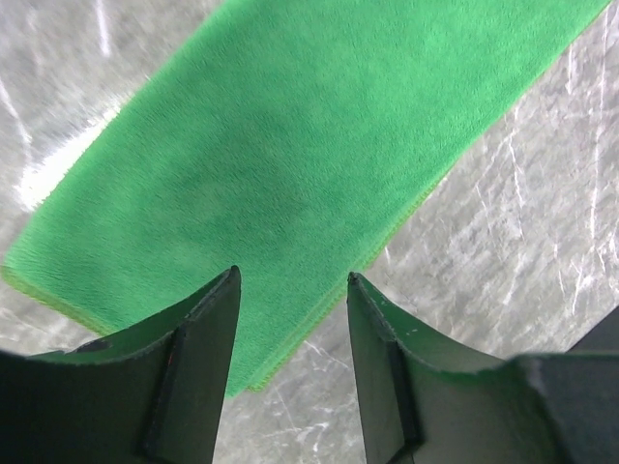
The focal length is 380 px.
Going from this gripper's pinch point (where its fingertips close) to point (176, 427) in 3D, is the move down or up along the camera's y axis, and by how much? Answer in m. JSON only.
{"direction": "down", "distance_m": 0.024}

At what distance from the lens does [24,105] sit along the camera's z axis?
0.162 metres

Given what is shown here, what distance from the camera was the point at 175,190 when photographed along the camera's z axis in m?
0.189

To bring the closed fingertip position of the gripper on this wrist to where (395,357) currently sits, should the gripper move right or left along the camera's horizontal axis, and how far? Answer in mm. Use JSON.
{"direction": "right", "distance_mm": 23}

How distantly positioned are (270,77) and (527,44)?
153mm

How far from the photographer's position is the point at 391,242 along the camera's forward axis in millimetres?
235

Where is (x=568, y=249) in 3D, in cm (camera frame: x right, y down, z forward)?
(19.8, 1.2, 28.5)

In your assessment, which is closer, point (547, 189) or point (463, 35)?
point (463, 35)

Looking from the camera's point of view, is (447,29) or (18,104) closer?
(18,104)

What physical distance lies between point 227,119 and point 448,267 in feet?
0.558

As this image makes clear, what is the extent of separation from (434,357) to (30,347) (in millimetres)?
205

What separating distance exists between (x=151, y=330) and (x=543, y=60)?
0.254 metres

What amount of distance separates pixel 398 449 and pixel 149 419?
0.155 ft

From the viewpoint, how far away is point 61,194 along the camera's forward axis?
0.573 ft

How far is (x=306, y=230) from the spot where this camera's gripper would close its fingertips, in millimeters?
63

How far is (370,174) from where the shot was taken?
211 millimetres

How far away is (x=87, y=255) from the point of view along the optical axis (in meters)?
0.185

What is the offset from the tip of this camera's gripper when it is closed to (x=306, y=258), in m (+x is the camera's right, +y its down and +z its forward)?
(0.005, -0.004, 0.065)

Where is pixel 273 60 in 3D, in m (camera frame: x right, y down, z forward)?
(-0.017, -0.083, 0.180)

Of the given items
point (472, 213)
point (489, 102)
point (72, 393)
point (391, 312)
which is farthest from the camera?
point (472, 213)

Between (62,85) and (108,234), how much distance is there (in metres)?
0.069

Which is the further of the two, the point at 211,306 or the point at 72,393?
the point at 211,306

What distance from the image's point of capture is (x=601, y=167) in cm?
27.3

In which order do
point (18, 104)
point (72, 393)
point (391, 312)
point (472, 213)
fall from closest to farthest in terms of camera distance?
point (72, 393) < point (391, 312) < point (18, 104) < point (472, 213)

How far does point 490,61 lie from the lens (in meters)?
0.213

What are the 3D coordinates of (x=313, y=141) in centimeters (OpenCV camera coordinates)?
(0.3, -4.8, 19.7)

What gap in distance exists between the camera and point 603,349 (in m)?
0.329
